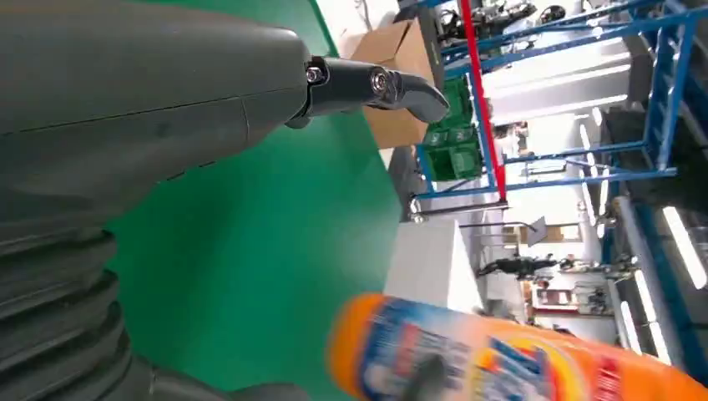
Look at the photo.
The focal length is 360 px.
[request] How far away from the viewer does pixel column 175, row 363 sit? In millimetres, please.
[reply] 375
